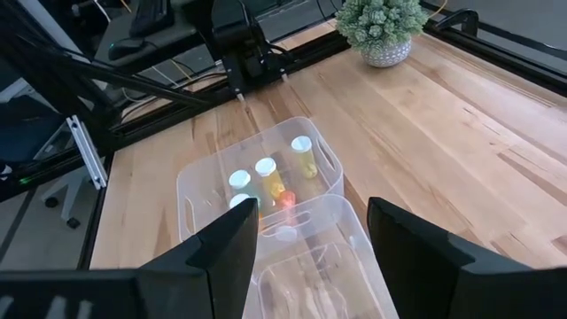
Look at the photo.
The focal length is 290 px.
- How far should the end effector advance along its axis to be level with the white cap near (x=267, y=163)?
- 24.9 cm
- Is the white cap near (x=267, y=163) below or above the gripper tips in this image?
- Above
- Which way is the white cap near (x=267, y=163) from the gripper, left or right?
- Left
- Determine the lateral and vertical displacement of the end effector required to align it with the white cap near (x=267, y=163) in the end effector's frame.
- Left: 4.0 cm; down: 7.9 cm
